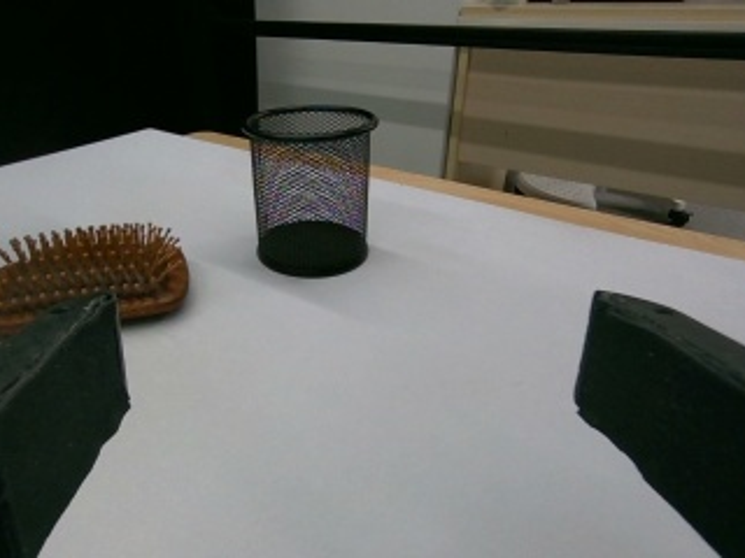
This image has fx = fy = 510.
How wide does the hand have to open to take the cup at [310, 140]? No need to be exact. Somewhere near 7cm.
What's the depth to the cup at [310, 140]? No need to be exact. I'd say 30cm.
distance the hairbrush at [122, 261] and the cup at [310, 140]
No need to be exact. They're about 15cm apart.
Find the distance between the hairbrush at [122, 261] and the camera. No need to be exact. It's about 33cm away.
